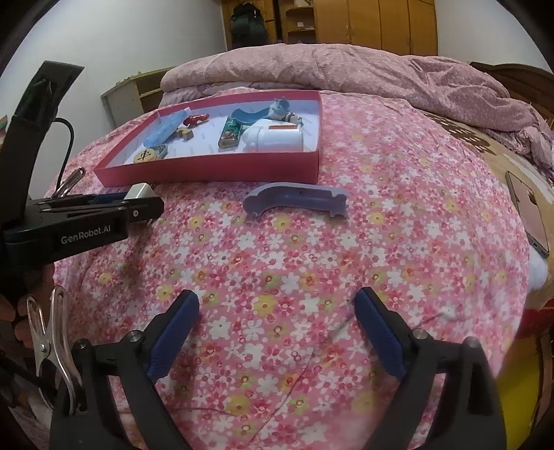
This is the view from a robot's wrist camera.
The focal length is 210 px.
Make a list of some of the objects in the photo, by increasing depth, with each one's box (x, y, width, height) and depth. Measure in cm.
- blue plastic part: [146, 291, 53, 91], 6.7 cm
- blue plastic part: [354, 290, 53, 90], 6.9 cm
- pink floral blanket: [55, 91, 474, 359], 9.9 cm
- purple plastic part: [243, 182, 106, 35], 15.3 cm
- red cardboard box: [94, 90, 228, 97], 18.5 cm
- blue plastic part: [230, 99, 60, 27], 20.3 cm
- round wooden piece: [133, 148, 25, 15], 21.0 cm
- blue plastic part: [143, 110, 47, 38], 24.8 cm
- red toy car: [183, 114, 26, 14], 26.8 cm
- wooden cabinet: [101, 67, 72, 61], 102.3 cm

